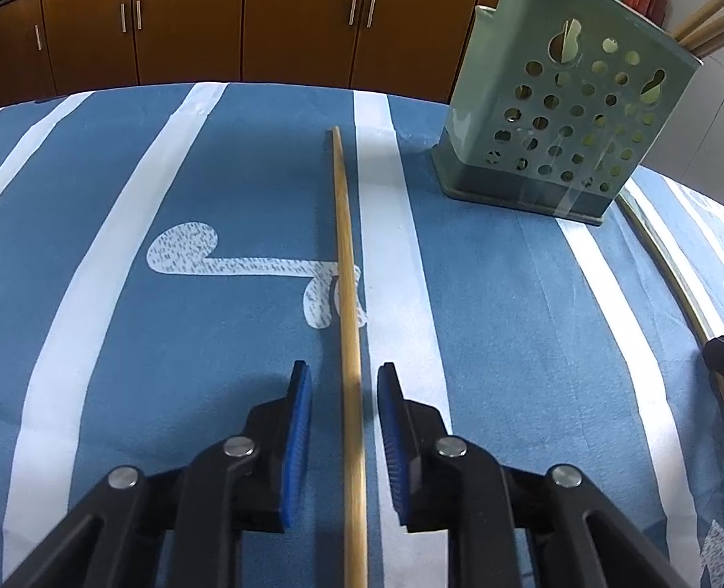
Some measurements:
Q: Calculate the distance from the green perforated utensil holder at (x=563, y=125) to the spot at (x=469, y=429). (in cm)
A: 16.6
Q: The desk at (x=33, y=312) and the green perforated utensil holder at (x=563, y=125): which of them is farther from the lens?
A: green perforated utensil holder
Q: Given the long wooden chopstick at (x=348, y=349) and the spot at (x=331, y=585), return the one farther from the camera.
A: long wooden chopstick at (x=348, y=349)
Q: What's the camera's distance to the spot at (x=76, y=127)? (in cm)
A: 21.0
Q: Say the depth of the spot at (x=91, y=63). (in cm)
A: 91.9
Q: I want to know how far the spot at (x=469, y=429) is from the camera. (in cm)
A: 13.2
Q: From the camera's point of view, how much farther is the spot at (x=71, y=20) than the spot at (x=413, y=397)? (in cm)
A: 62.4
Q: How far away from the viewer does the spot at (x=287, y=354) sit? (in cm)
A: 13.9
